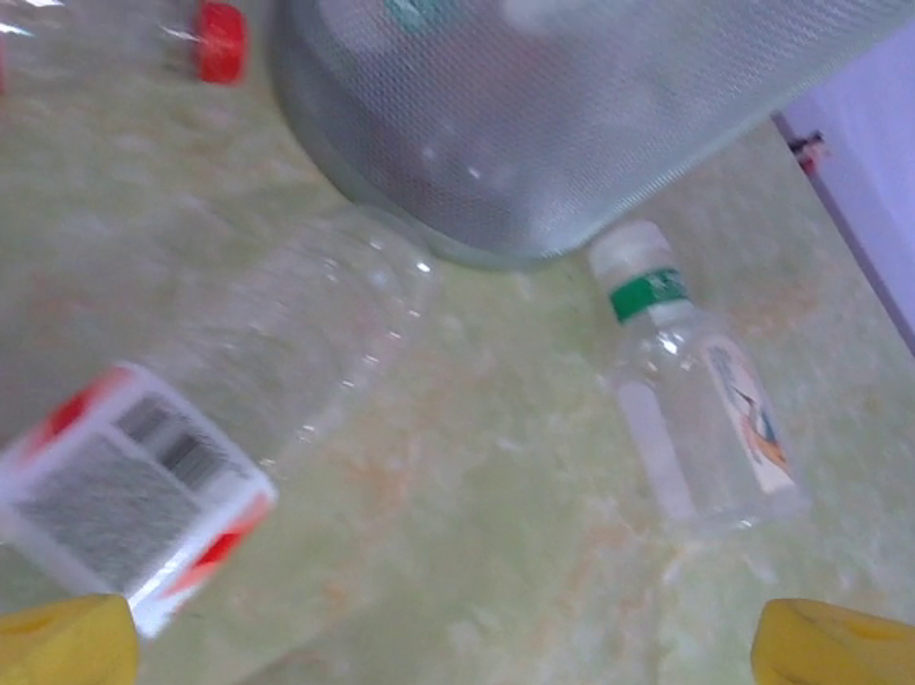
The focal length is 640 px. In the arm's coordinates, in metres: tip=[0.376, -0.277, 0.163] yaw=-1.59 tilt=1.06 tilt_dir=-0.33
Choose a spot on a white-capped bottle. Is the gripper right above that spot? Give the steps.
White-capped bottle: at (709, 438)
Where the gripper would land: (231, 651)
Offset right in the image ~ 0.200 m
Offset up in the image ~ 0.103 m
Image right, in the arm's axes = (cos(yaw), sin(yaw)) = (cos(-1.59), sin(-1.59)) = (-0.019, -1.000)
Image up, in the arm's axes = (-sin(yaw), cos(yaw)) = (1.000, -0.019)
Move = offset right * image right + offset up * image up = 0.200 * (-0.019, -1.000) + 0.103 * (1.000, -0.019) = (0.099, -0.202) m
Target = tip + move = (0.376, -0.277) + (0.099, -0.202) = (0.475, -0.479) m
Length of the move = sqrt(0.099**2 + (-0.202)**2) = 0.225 m
Lined up (within 0.02 m)? 0.225 >= 0.02, so no
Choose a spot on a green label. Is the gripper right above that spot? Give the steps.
Green label: at (661, 285)
Where the gripper would land: (231, 651)
Offset right in the image ~ 0.178 m
Offset up in the image ~ 0.181 m
Image right, in the arm's axes = (cos(yaw), sin(yaw)) = (cos(-1.59), sin(-1.59)) = (-0.019, -1.000)
Image up, in the arm's axes = (-sin(yaw), cos(yaw)) = (1.000, -0.019)
Move = offset right * image right + offset up * image up = 0.178 * (-0.019, -1.000) + 0.181 * (1.000, -0.019) = (0.178, -0.181) m
Target = tip + move = (0.376, -0.277) + (0.178, -0.181) = (0.554, -0.458) m
Length of the move = sqrt(0.178**2 + (-0.181)**2) = 0.254 m
Lined up (within 0.02 m)? 0.254 >= 0.02, so no
